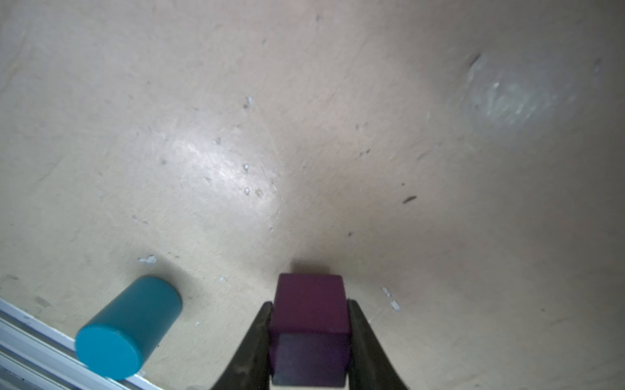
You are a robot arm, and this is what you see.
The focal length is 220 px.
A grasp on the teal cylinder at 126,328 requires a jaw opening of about 1.1 inches.
